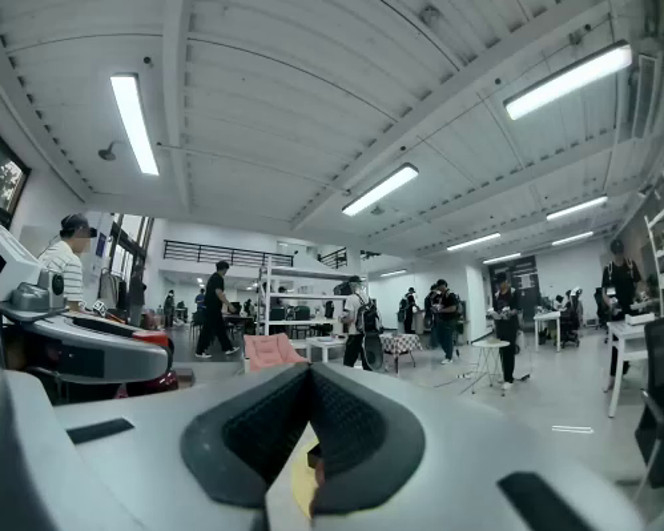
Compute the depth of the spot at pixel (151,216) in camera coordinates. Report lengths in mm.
2733 mm
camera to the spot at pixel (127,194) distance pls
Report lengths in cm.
233.1 cm
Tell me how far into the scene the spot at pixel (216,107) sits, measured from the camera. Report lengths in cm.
137.0 cm
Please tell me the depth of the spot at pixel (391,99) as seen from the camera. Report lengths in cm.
147.4 cm
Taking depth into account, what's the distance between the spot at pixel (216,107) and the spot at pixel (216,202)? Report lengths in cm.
196.1 cm
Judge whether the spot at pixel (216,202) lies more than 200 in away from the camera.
Nope
